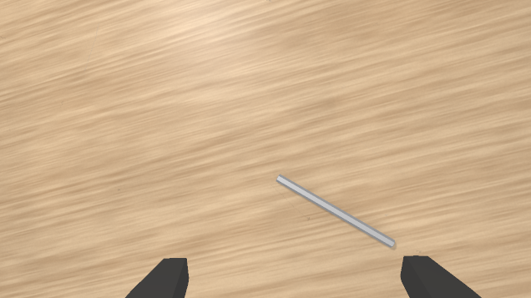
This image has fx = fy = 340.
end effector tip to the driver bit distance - 1.9 in.
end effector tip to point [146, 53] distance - 5.2 in.
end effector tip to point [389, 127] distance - 3.2 in.
